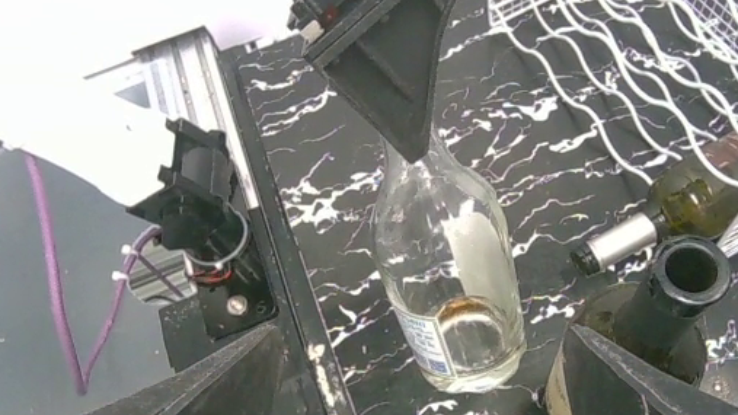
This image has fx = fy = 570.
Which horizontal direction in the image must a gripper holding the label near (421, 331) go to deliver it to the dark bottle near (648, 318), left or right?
right
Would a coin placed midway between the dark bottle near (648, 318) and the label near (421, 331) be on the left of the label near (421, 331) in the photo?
no
